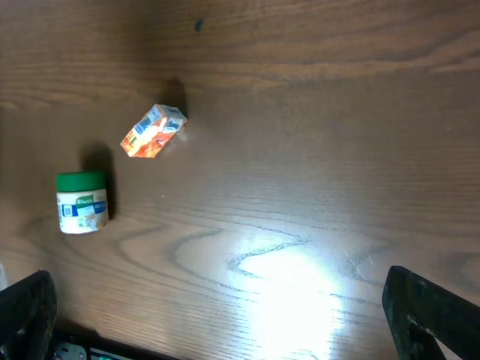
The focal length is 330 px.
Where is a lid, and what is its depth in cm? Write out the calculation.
Pixel: (71, 181)
Edge pixels: (56, 183), (104, 180)
Span in pixels = sqrt((104 - 56)^2 + (183 - 180)^2) = 48 px
Real span ≈ 6.4 cm
Depth = focal length * real span / span in pixels = 330 * 6.4 / 48 = 44.0 cm
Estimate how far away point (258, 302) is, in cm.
41.8
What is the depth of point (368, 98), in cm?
34.3
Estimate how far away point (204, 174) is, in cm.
42.8
